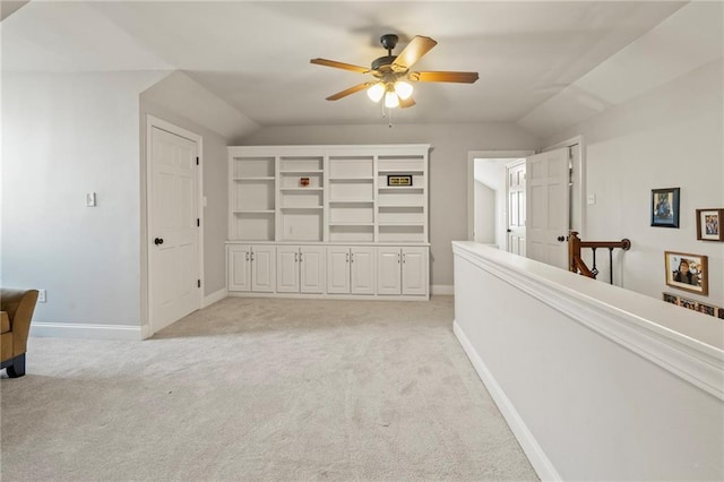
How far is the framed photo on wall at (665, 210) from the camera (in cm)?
309.5
